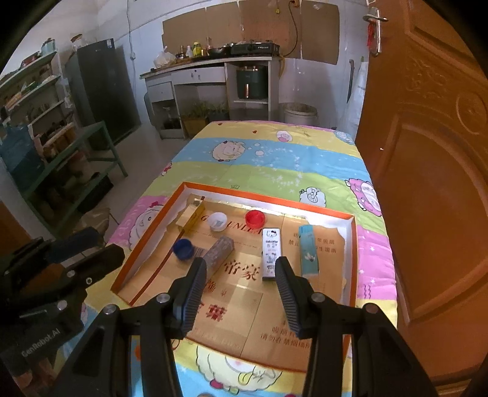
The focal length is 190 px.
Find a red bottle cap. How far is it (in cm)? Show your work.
Pixel: (255, 218)
Opposite edges: (245, 219), (265, 219)
Size in the image = 265 - 245 = 20 px
True size ≈ 3.1 cm
Depth = focal length × true size / size in the image = 190 × 3.1 / 20 = 29.4 cm
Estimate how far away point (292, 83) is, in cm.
139.7
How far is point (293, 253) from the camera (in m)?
0.255
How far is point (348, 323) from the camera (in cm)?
6.2
